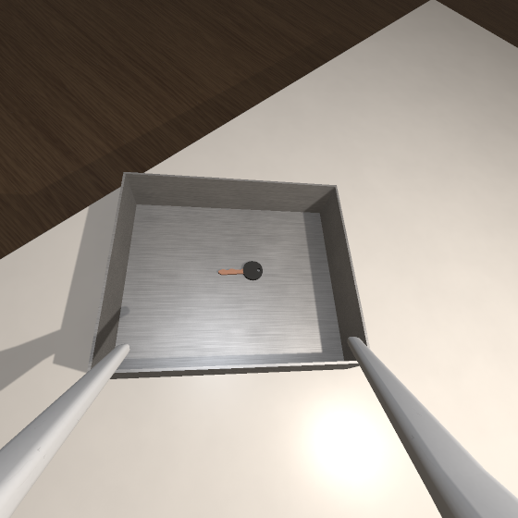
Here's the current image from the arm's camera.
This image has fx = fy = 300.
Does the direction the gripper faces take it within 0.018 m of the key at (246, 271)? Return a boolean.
False

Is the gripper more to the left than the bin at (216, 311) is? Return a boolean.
False

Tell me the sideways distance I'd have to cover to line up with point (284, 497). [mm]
Probably 31 mm right.

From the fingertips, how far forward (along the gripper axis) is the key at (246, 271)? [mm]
Approximately 197 mm.

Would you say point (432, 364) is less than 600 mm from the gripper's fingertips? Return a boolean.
True

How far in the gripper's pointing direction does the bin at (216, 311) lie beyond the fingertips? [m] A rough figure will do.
The bin at (216, 311) is 0.17 m ahead.

